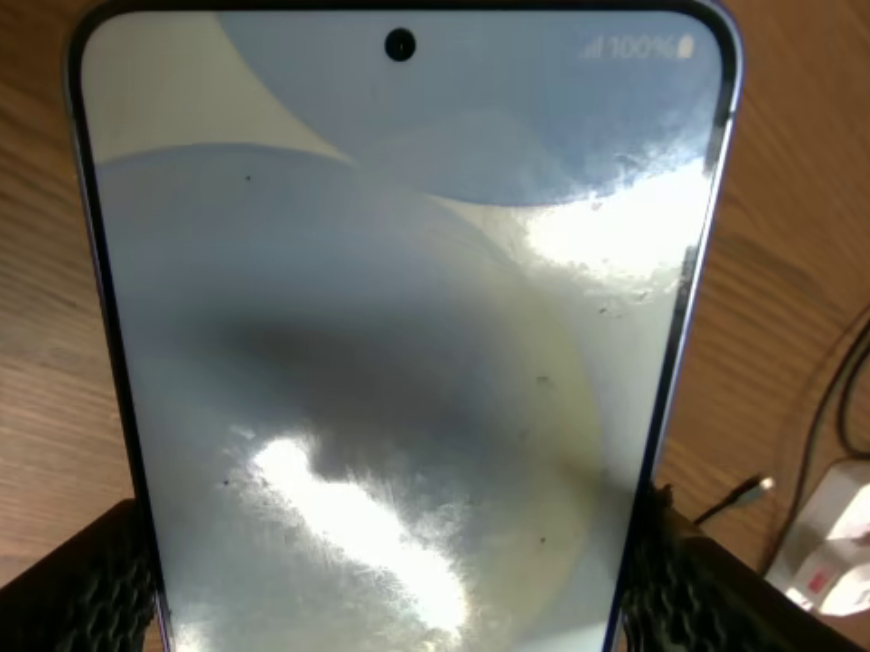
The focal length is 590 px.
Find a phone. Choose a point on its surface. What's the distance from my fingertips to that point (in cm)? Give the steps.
Where the fingertips would meet: at (361, 535), depth ≈ 9.5 cm
Phone: at (399, 183), depth ≈ 7.1 cm
Ahead = object depth − fingertip depth = 7.1 − 9.5 = -2.4 cm
Right of the fingertips ≈ 0.5 cm
Down from the fingertips ≈ -5.1 cm
Distance = √(ahead² + right² + down²) = √((-2.4)² + 0.5² + (-5.1)²) = 5.7 cm
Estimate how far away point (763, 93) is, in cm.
25.7
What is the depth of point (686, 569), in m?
0.07
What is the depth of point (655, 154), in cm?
6.9
